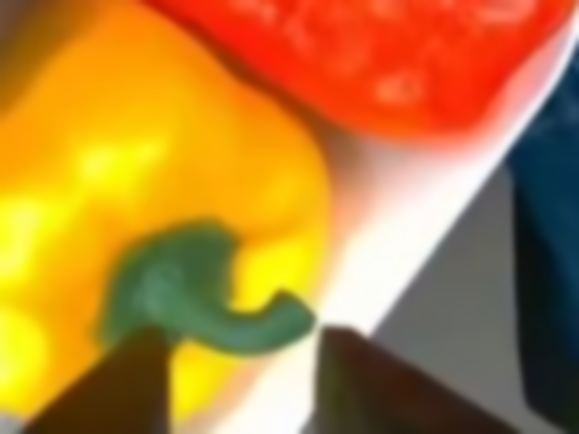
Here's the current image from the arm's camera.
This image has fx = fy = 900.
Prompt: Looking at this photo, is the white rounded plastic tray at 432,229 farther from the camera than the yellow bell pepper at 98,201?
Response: yes

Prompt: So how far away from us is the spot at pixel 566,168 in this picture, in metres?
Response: Looks like 0.431 metres.

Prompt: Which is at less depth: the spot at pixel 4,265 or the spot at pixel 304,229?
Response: That's the spot at pixel 4,265.

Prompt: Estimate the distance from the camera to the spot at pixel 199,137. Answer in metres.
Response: 0.140 metres or so.

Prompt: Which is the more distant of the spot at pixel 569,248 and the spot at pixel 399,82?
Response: I'd go with the spot at pixel 569,248.

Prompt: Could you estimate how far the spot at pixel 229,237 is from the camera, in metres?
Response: About 0.151 metres from the camera.

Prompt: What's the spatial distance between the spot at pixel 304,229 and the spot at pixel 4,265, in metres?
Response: It comes to 0.054 metres.

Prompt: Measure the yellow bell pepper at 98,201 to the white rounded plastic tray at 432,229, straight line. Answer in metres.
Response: 0.061 metres or so.

